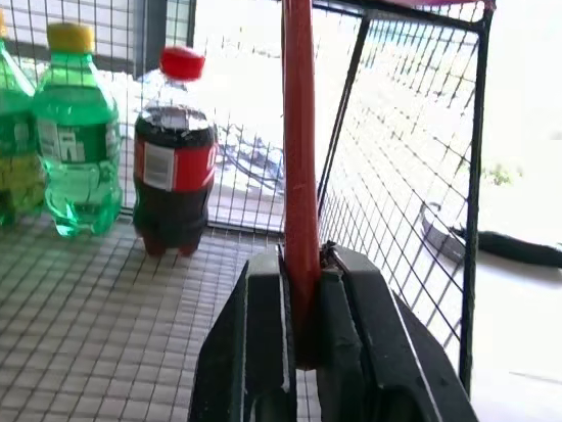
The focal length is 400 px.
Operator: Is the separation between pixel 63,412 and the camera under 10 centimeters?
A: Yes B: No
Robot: B: No
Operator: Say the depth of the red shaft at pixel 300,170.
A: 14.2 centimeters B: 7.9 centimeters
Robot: B: 7.9 centimeters
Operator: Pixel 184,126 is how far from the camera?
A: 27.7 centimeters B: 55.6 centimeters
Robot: A: 27.7 centimeters
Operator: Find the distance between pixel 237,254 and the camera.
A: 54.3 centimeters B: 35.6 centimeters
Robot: B: 35.6 centimeters
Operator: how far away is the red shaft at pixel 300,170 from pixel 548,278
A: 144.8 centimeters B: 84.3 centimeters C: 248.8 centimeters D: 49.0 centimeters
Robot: D: 49.0 centimeters
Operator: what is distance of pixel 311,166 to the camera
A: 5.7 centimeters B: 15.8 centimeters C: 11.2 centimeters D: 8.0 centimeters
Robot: D: 8.0 centimeters
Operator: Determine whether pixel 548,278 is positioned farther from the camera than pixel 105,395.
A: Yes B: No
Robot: A: Yes
